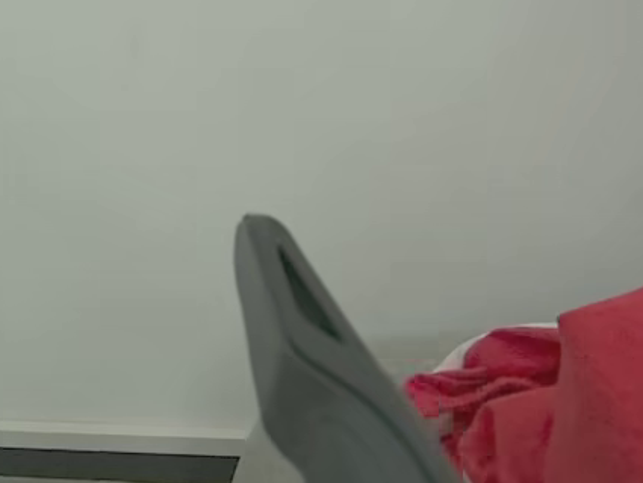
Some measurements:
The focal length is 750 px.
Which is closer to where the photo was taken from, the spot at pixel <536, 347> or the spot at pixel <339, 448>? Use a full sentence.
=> The spot at pixel <536, 347> and the spot at pixel <339, 448> differ in depth, and the closer of them is the spot at pixel <339, 448>.
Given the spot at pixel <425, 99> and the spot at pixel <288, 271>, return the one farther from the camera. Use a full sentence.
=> Looking at the spot at pixel <425, 99> and the spot at pixel <288, 271>, the one further back is the spot at pixel <425, 99>.
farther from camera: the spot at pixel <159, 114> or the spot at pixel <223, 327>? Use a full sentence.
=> Of the spot at pixel <159, 114> and the spot at pixel <223, 327>, the one with the larger depth is the spot at pixel <223, 327>.
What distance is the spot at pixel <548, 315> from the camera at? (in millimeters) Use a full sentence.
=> Looking through the camera, the spot at pixel <548, 315> is about 776mm away.
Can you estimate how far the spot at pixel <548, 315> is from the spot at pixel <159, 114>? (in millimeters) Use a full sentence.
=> Taking depth into account, the spot at pixel <159, 114> and the spot at pixel <548, 315> are 409mm apart.
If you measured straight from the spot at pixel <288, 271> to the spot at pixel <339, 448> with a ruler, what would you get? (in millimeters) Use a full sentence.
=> The estimated distance from the spot at pixel <339, 448> to the spot at pixel <288, 271> is 27mm.
